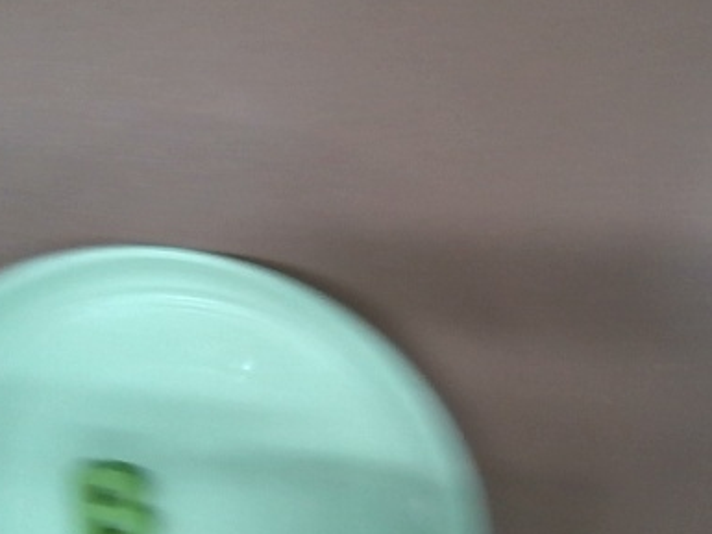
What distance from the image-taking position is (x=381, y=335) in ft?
0.768

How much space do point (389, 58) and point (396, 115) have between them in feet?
0.057

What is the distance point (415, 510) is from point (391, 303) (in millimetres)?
67

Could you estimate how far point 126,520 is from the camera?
0.235m

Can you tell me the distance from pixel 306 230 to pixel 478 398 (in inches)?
3.11

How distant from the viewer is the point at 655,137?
0.744ft

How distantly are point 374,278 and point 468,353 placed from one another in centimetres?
4.0

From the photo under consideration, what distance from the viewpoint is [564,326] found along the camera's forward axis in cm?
23.2

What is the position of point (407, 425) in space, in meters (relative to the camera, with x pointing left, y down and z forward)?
(-0.016, 0.048, 0.215)

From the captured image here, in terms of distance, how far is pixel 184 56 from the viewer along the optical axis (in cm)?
22.8

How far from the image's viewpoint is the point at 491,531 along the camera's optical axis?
0.239 m

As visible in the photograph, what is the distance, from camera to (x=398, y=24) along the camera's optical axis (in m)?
0.226

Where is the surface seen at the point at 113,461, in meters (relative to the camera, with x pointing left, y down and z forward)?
(0.081, 0.065, 0.236)

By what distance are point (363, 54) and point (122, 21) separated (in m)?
0.075

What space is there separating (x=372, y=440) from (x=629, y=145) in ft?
0.409

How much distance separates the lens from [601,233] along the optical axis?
0.230 metres

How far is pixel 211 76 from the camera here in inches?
8.99

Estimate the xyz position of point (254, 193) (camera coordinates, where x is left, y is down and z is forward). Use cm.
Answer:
(3.2, -2.3, 23.1)
